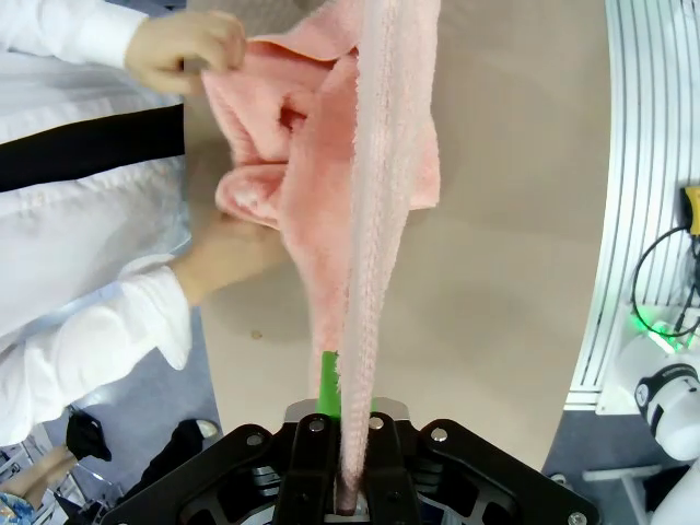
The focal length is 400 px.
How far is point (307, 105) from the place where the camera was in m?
0.41

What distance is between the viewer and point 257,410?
0.66 m

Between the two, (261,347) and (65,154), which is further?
(261,347)

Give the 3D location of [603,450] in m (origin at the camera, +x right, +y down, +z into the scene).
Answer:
(1.288, 0.919, 1.568)

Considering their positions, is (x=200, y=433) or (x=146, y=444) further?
(x=146, y=444)

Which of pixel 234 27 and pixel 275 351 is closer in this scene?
pixel 234 27

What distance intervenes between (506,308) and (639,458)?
6.357 feet

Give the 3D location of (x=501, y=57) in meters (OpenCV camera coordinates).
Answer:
(0.188, -0.261, 0.417)

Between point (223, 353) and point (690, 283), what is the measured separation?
0.87m

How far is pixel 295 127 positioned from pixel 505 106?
10.10 inches

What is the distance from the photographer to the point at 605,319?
614 millimetres

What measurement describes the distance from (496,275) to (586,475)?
1.88 metres

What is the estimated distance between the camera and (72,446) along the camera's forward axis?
81.77 inches

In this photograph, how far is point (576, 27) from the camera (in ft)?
1.24

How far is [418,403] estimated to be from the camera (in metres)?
0.58

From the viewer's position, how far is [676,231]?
1.742 ft

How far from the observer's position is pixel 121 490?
2.45 m
